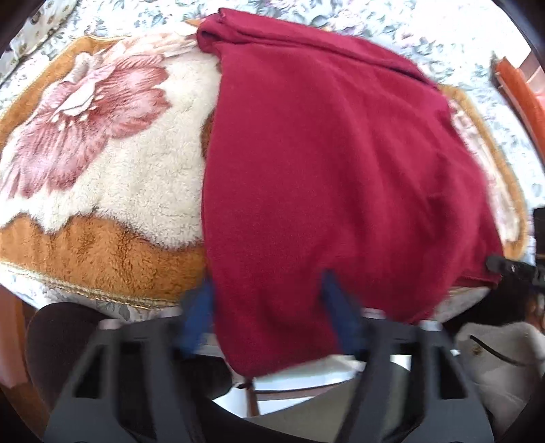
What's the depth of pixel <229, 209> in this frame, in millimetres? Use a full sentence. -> Seen from the camera, pixel <229, 209> lies at a depth of 113 millimetres.
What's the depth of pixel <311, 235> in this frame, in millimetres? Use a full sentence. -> Seen from the camera, pixel <311, 235> lies at a depth of 114 millimetres.
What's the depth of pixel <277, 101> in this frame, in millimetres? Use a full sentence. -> Seen from the camera, pixel <277, 101> lies at a depth of 148 millimetres.
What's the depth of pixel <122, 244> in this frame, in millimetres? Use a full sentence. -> Seen from the camera, pixel <122, 244> lies at a depth of 109 millimetres.
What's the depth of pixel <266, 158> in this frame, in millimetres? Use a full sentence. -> Seen from the camera, pixel <266, 158> lies at a depth of 126 millimetres.
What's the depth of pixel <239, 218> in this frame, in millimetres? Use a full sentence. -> Seen from the camera, pixel <239, 218> lies at a depth of 113 millimetres.
